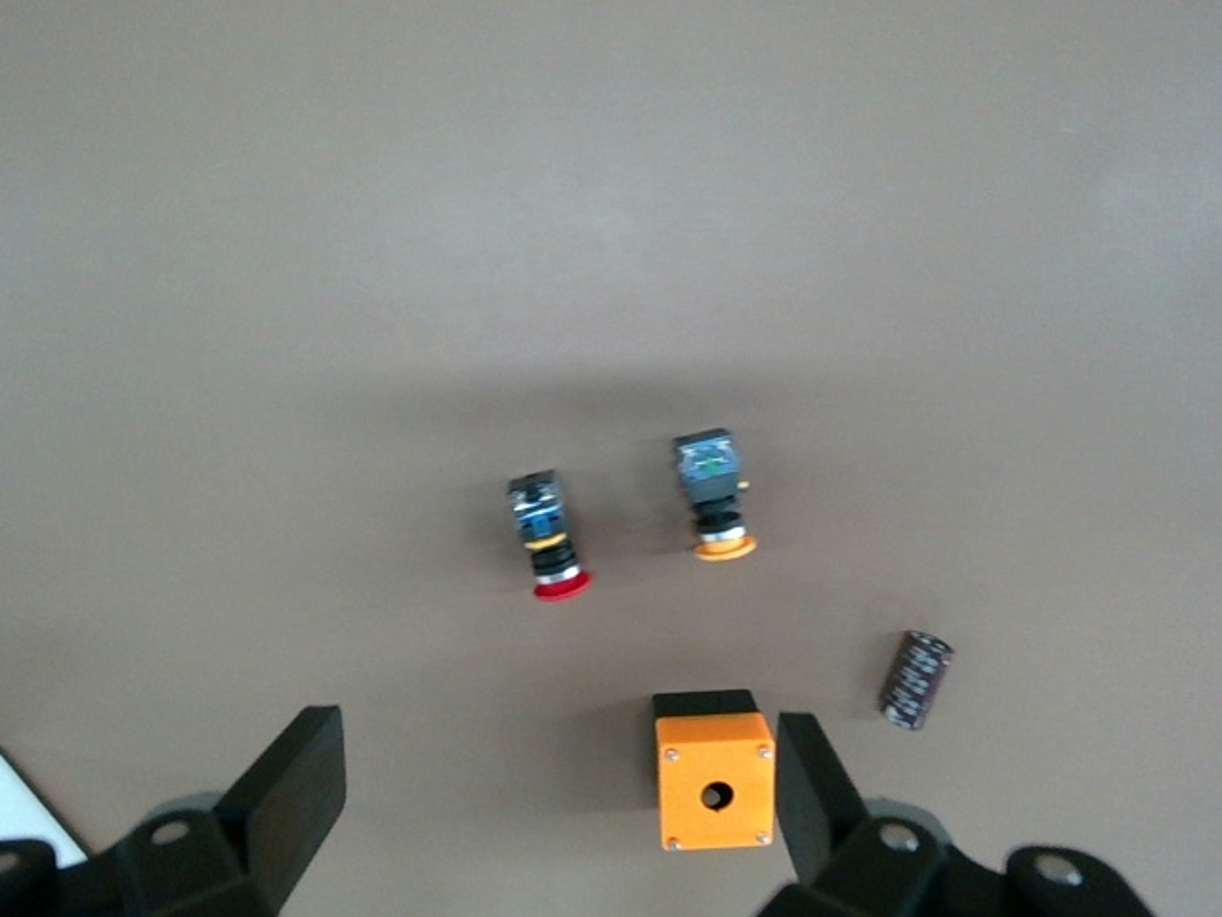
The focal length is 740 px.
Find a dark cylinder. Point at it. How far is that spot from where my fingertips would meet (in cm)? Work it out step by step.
Where the fingertips would meet: pixel (567, 730), depth ≈ 16.4 cm
Dark cylinder: pixel (915, 679), depth ≈ 50.1 cm
Ahead = object depth - fingertip depth = 50.1 - 16.4 = 33.7 cm
Right of the fingertips ≈ 21.5 cm
Down from the fingertips ≈ 8.9 cm
Total distance = √(ahead² + right² + down²) = √(33.7² + 21.5² + 8.9²) = 41.0 cm
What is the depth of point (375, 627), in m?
0.50
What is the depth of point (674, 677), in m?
0.52
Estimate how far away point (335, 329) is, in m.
0.46
